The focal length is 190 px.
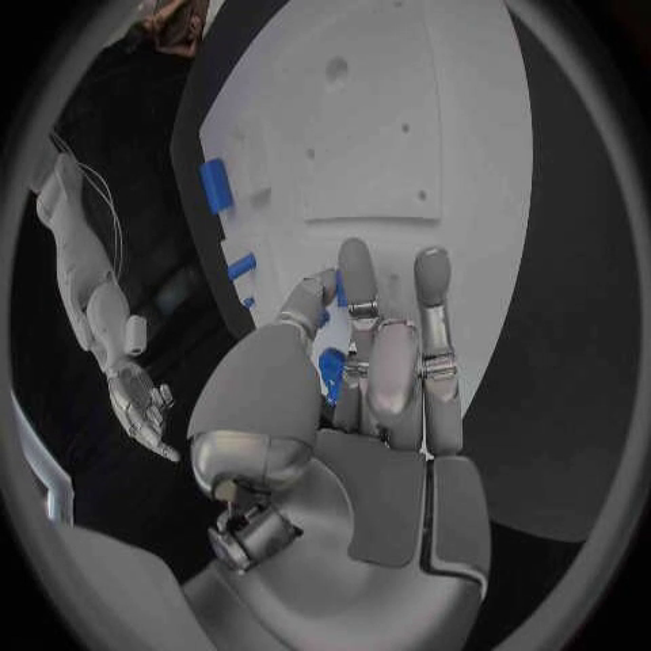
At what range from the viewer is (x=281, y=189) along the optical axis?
15.3 centimetres

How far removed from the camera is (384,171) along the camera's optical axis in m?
0.090

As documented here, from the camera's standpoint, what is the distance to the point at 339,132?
9.3 cm

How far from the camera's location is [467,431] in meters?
0.147

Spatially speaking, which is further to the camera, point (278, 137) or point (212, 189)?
point (212, 189)

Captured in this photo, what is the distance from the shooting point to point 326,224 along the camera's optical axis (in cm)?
14.3

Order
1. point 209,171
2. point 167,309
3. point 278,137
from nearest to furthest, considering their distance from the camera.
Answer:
point 278,137
point 209,171
point 167,309

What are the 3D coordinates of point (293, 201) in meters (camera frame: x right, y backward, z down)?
(-0.032, -0.150, -0.089)

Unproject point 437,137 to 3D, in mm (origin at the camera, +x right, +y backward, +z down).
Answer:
(55, -65, -76)

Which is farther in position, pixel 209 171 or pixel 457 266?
pixel 209 171

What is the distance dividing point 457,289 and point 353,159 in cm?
9.3

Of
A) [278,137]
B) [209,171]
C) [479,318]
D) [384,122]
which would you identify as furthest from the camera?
[209,171]

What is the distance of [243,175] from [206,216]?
10.29 inches

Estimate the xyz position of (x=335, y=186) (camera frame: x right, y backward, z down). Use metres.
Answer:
(0.004, -0.113, -0.076)

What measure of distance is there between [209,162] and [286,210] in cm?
13.9

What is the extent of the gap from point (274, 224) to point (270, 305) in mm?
97

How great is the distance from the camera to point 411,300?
0.117 meters

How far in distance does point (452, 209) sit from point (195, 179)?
44.9 centimetres

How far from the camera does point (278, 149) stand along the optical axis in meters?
0.130

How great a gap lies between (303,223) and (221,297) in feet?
1.608

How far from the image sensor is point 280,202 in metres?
0.161

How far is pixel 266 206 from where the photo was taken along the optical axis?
17.7 centimetres
